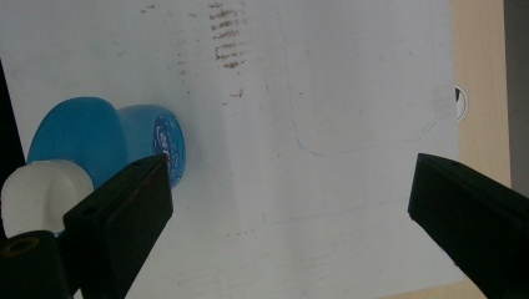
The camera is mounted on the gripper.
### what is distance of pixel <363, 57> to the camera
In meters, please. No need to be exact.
0.31

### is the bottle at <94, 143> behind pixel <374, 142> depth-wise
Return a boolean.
false

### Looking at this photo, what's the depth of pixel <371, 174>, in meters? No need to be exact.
0.33

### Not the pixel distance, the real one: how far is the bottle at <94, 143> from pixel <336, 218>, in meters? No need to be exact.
0.27

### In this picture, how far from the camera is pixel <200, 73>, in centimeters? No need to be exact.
30

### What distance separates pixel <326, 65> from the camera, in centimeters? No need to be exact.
31

